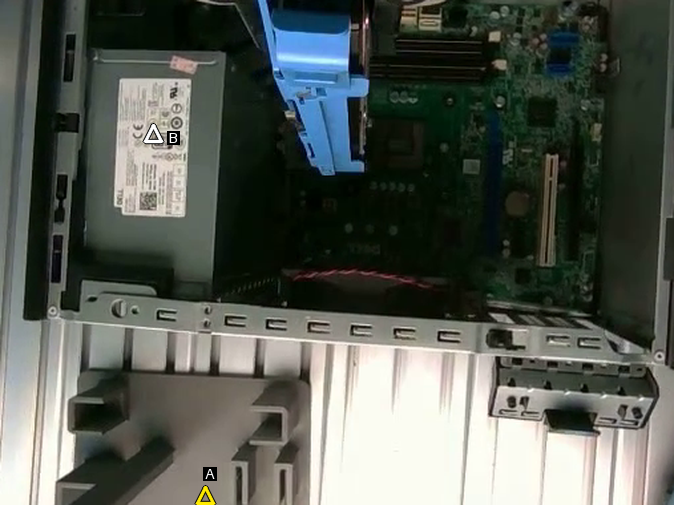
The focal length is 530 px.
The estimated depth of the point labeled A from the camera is 18 inches.
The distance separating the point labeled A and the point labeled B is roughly 12 inches.
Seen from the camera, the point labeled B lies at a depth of 12 inches.
